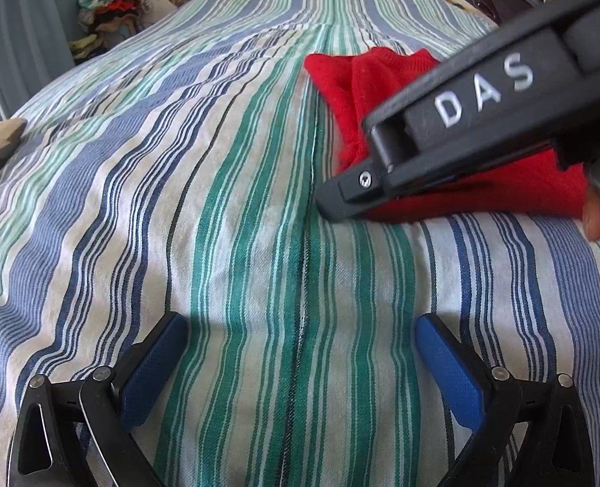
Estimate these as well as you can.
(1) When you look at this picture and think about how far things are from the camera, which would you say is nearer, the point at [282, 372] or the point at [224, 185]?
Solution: The point at [282, 372]
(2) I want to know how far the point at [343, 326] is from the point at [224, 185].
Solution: 8.3 cm
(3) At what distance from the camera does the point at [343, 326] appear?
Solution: 8.5 cm
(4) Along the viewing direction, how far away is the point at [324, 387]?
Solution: 7.5 cm
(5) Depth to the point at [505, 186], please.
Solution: 11.6 cm
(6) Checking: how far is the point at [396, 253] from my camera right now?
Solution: 10.5 cm
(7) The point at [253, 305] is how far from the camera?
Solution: 8.9 cm
